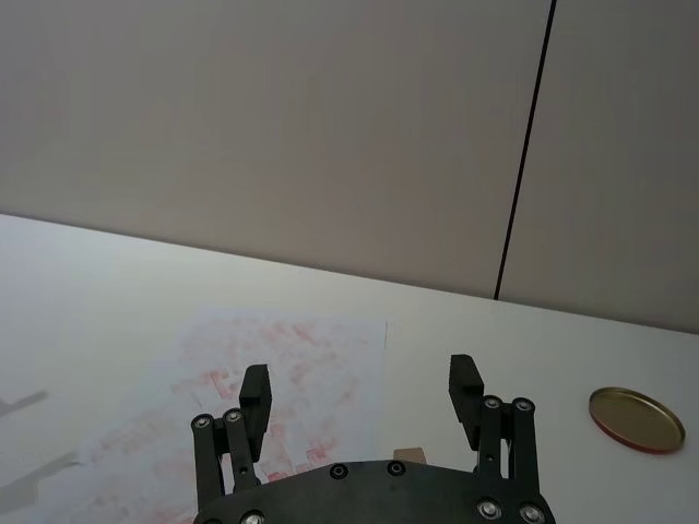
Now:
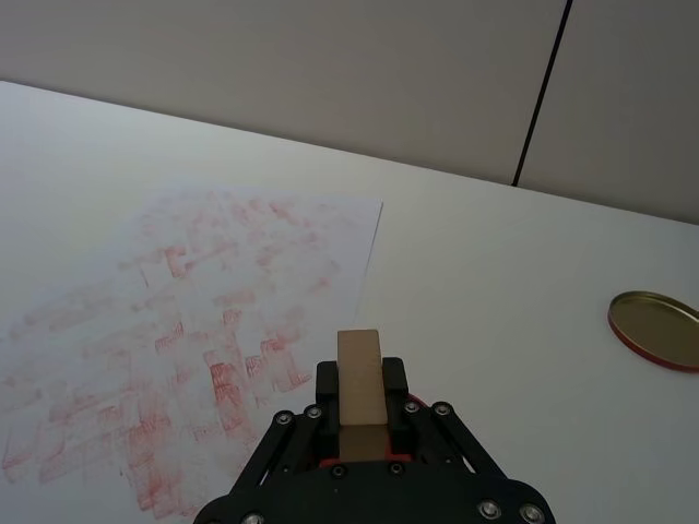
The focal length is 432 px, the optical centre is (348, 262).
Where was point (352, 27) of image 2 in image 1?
[353, 181]
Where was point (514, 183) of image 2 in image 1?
[496, 297]
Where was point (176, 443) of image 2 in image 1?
out of view
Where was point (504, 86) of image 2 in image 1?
[477, 223]
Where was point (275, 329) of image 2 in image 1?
[316, 439]
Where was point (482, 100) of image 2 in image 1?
[461, 233]
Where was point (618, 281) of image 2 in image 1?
[591, 378]
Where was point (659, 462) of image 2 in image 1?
out of view
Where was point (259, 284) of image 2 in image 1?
[296, 400]
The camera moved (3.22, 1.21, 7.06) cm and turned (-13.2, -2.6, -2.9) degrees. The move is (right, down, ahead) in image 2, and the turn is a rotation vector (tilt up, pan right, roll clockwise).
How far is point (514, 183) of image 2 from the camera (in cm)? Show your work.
Match in image 1: (496, 297)
Lens distortion: small
With the camera's turn undone = (496, 297) rotated by (13.2, 2.6, 2.9) degrees = (520, 205)
Disparity in y = 205 - 183 = 22 px
Pixels from centre = 205 - 262 = -57 px
Depth = (focal length * move down - pixels from centre * move ahead) / disparity = (432 * 1.21 - (-57) * 7.06) / 22 = (522.72 - (-402.42)) / 22 = 925.14 / 22 = 42.1 cm
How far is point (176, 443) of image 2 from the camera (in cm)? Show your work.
Match in image 1: out of view, so can't triangulate
Estimated depth ~ 20.6 cm
